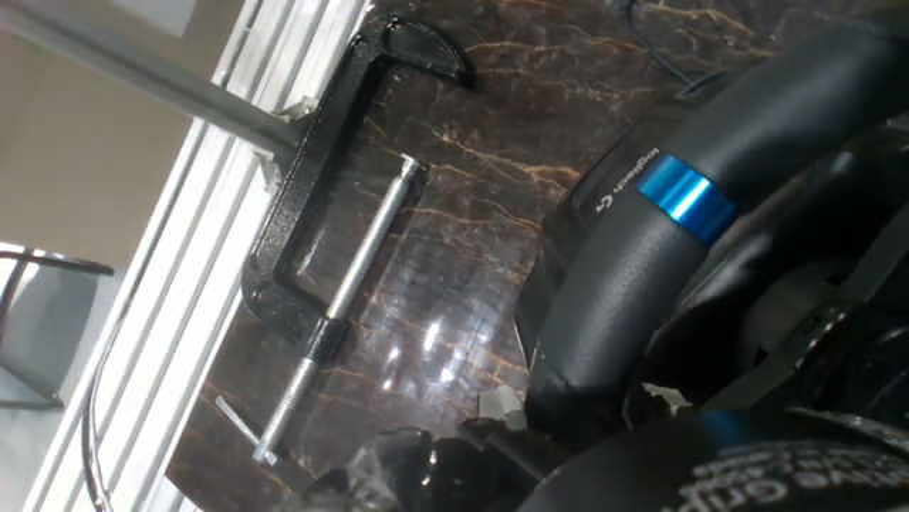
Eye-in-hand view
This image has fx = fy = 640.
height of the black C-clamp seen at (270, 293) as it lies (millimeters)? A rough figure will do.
20
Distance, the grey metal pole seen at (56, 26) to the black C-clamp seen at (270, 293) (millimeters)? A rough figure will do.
254
